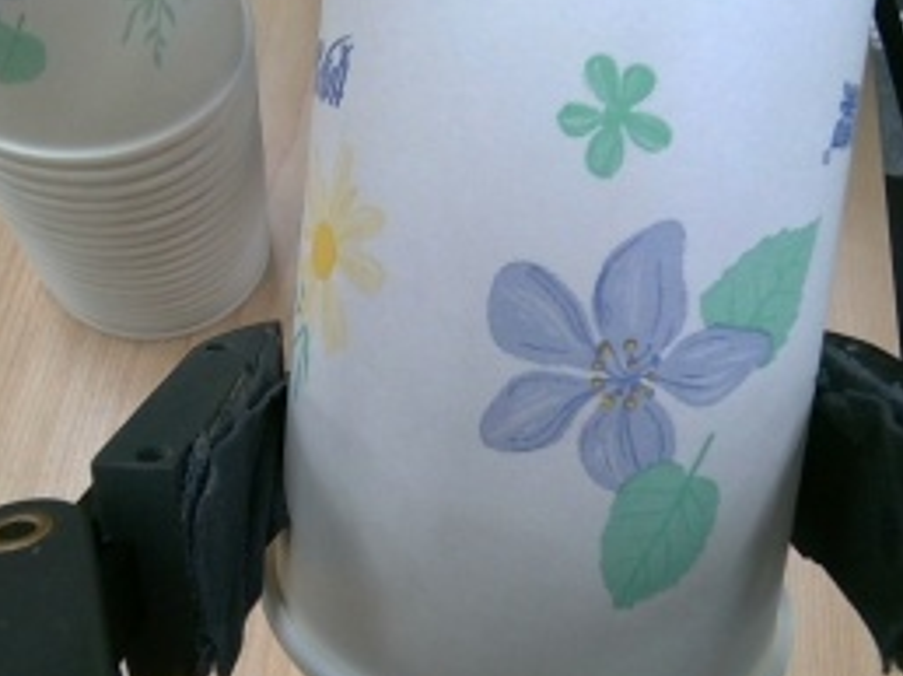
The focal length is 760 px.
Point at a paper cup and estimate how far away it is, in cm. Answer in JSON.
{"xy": [582, 117], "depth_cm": 6.3}
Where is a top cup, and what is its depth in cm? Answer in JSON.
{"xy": [71, 40], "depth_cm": 13.1}
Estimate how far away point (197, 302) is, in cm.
22.6
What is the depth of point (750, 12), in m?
0.062
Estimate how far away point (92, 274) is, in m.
0.200
